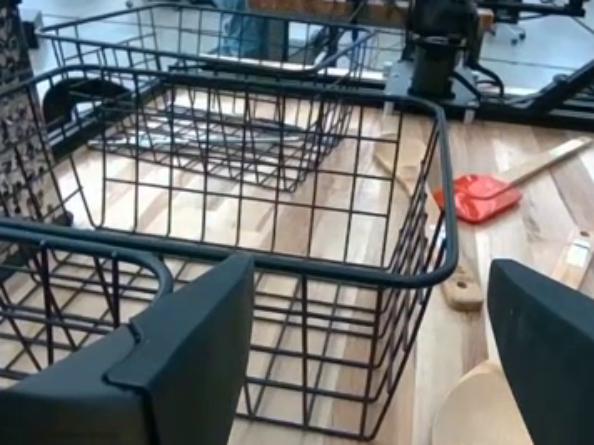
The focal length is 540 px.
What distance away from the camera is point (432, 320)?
38.4 centimetres

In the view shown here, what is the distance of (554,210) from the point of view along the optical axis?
20.81 inches

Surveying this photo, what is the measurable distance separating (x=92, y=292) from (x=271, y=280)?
0.430ft

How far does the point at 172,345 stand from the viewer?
0.07m

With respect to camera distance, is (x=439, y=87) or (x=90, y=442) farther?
(x=439, y=87)

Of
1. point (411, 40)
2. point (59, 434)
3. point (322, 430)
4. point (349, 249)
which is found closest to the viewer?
point (59, 434)

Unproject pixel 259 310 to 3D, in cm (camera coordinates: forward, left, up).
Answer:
(38.9, 2.6, -6.2)

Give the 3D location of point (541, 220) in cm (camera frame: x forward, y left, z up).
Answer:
(51.1, -23.7, 0.1)

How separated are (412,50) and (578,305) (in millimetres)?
714

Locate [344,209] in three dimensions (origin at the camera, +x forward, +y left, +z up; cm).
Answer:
(52.8, -4.7, 1.3)

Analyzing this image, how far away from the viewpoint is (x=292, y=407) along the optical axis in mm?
316

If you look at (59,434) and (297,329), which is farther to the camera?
(297,329)

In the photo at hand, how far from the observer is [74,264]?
435 millimetres

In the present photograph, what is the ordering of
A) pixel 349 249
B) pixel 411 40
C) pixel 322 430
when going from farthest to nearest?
pixel 411 40, pixel 349 249, pixel 322 430

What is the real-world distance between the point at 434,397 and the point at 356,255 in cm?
16.0

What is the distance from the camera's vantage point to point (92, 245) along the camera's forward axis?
20.9cm

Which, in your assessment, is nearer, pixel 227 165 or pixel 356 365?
pixel 356 365

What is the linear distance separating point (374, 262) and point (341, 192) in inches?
4.98

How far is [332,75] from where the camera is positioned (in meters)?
0.83

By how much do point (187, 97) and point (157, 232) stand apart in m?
0.36

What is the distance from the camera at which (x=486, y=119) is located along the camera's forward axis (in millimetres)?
738

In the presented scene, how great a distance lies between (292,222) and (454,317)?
7.12 inches

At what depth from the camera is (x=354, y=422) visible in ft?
1.01
